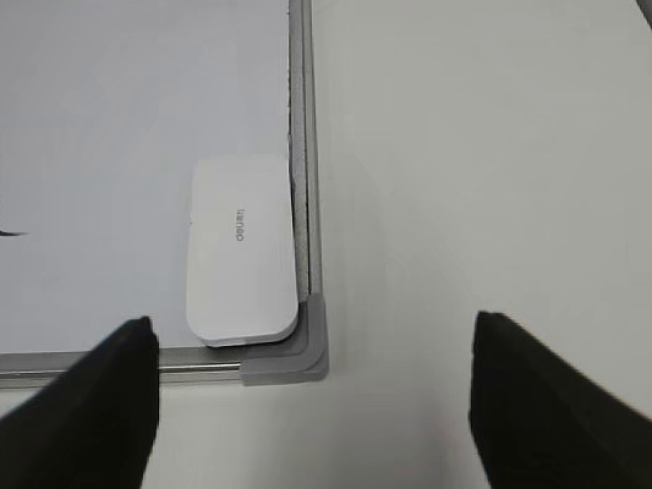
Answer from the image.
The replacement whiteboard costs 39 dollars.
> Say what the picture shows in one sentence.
The picture shows a white rounded block near the corner of a framed whiteboard, with two dark gripper fingers in the foreground.
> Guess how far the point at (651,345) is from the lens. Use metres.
Approx. 0.302 metres
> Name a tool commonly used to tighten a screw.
A screwdriver
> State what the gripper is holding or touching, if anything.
The gripper does not appear to be holding anything.
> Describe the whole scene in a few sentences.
A whiteboard with a metallic frame and a grey plastic corner piece sits against a plain pale surface. A white rounded rectangular object with small dark lettering rests on the board near that corner. Two dark gripper fingers reach in from the bottom left and bottom right.
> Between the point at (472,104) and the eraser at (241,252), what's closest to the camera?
The eraser at (241,252)
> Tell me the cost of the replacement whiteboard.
39 dollars
